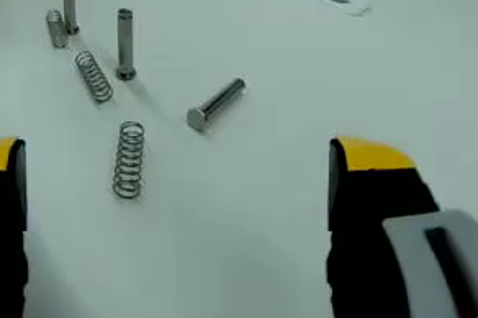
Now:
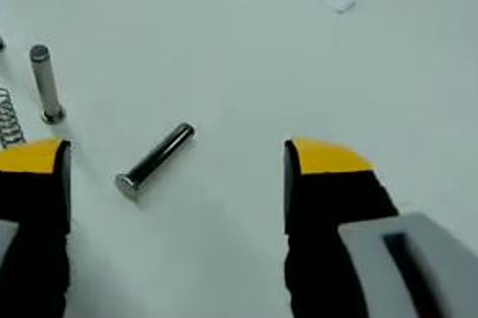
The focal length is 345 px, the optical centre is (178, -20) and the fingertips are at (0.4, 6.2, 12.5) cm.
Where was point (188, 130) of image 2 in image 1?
[241, 84]
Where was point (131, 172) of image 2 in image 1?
[202, 107]
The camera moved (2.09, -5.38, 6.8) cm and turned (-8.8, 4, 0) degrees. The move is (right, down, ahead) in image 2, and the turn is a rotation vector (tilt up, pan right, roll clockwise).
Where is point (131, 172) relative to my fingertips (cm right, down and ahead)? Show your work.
Match in image 1: (202, 107)
Lens distortion: too large to triangulate
Depth ≈ 16.7 cm
Right of the camera ≈ -2.6 cm
Down from the camera ≈ 10.5 cm
Offset = (right, down, depth) − fingertips = (-2.6, 10.5, 16.7) − (0.4, 6.2, 12.5) = (-3.0, 4.3, 4.2) cm
If I closed now, would that point be between the fingertips? no
